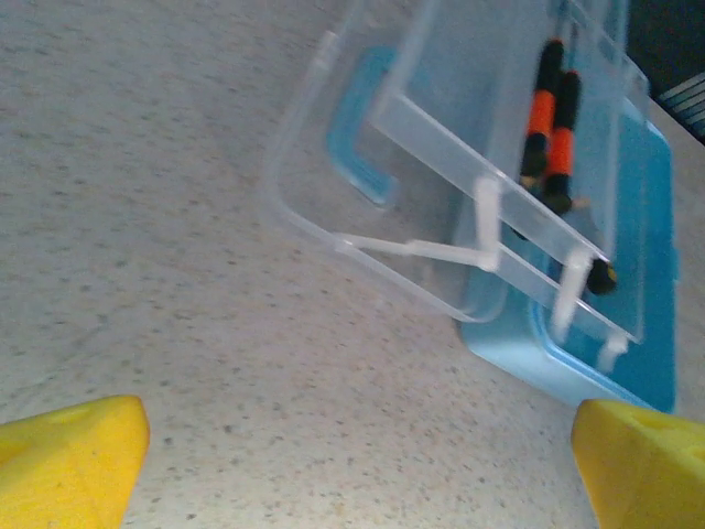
nearer the camera, pixel (245, 420) or pixel (210, 92)	pixel (245, 420)
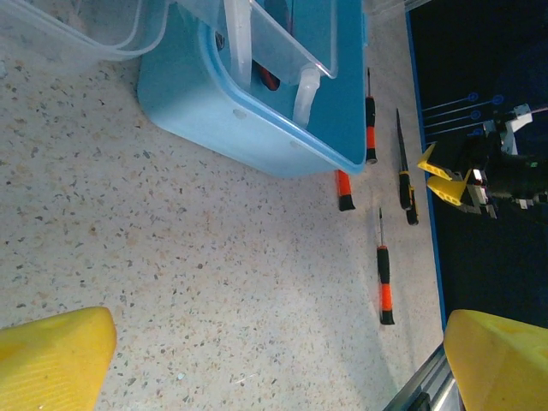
nearer the camera, pixel (452, 202) or pixel (78, 167)	pixel (78, 167)
